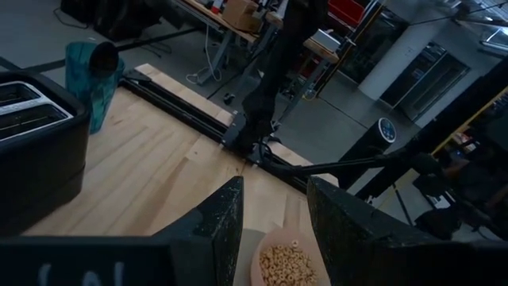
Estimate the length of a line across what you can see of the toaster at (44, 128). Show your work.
Actual span ~ 19.3 cm
Edge pixels: (44, 77), (44, 216)
Span in pixels = 216 - 77 = 139 px
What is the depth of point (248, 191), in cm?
63.0
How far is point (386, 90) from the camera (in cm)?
574.6
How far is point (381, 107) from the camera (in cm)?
596.9
